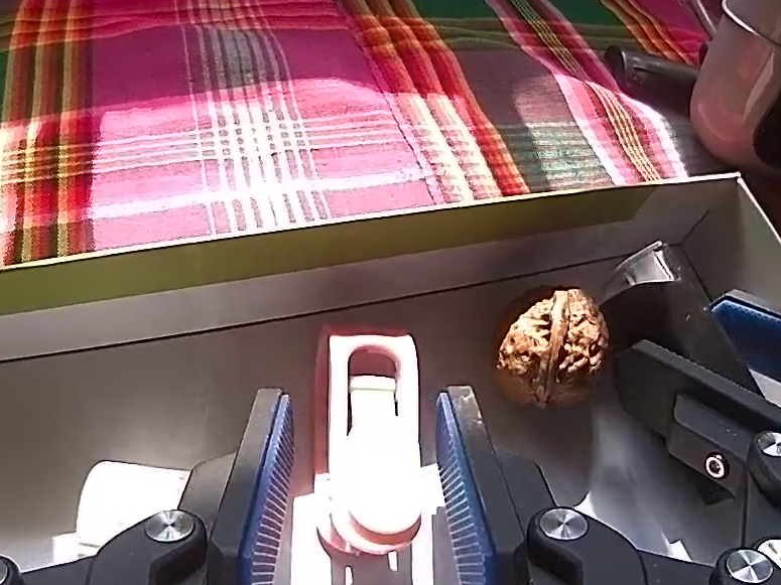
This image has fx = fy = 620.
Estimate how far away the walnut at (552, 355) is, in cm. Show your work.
Physical size: about 2.6 cm
Opposite edges: (552, 290), (552, 404)
Size in the image = 404 - 290 = 114 px
Distance from the camera = focal length * physical size / size in the image = 620 * 2.6 / 114 = 14.1 cm
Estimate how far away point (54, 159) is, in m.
0.163
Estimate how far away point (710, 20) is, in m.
0.300
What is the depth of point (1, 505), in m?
0.108
